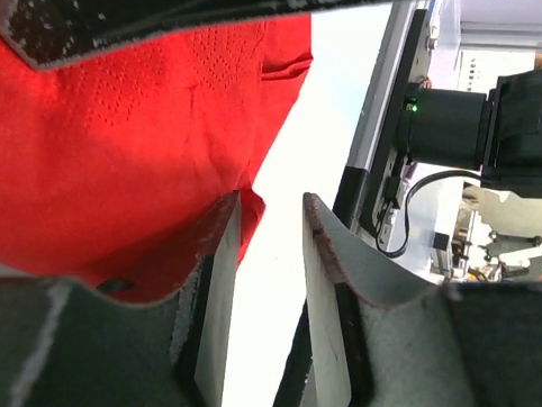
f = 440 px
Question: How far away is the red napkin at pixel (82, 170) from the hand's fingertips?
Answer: 6.4 cm, roughly.

